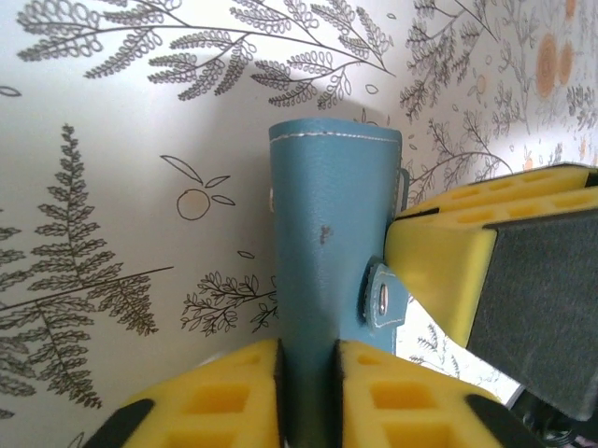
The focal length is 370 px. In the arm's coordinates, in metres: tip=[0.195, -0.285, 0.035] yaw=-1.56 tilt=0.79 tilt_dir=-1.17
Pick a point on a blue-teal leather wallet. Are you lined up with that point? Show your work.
Blue-teal leather wallet: at (327, 224)
Where the gripper would land if it went straight down: (258, 329)
Error right in the picture ≈ -0.002 m
Error up in the picture ≈ 0.036 m
Picture right, in the arm's axes = (cos(yaw), sin(yaw)) = (cos(-1.56), sin(-1.56)) = (0.011, -1.000)
Picture up, in the arm's axes = (-sin(yaw), cos(yaw)) = (1.000, 0.011)
Move = error right × picture right + error up × picture up = -0.002 × (0.011, -1.000) + 0.036 × (1.000, 0.011) = (0.036, 0.002) m
New position = tip + move = (0.195, -0.285) + (0.036, 0.002) = (0.231, -0.283) m
Length of the move = √(0.036² + 0.002²) = 0.036 m
Lined up (within 0.02 m)? 0.036 ≥ 0.02, so no
